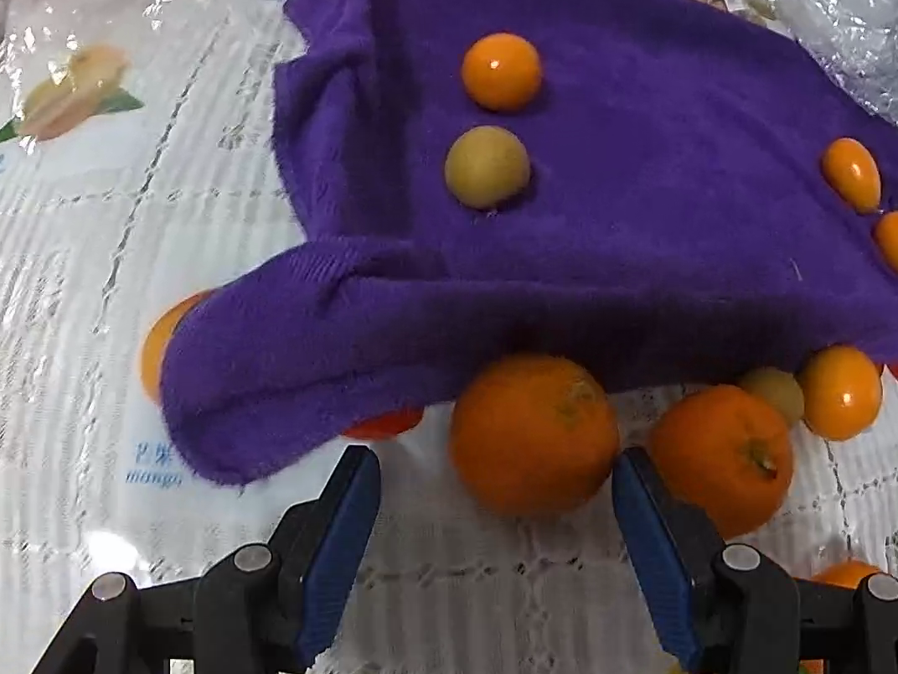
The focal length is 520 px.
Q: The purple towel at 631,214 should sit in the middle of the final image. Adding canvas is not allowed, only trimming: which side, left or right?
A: left
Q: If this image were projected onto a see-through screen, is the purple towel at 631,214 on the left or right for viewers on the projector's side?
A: right
